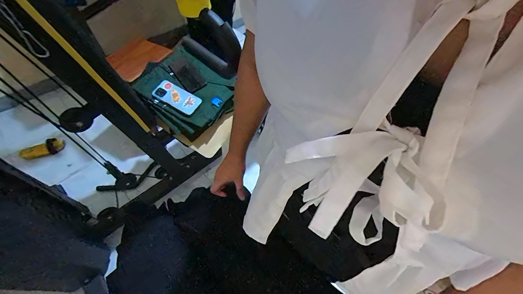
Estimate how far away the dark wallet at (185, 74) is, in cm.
92.3
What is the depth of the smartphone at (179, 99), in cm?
83.3
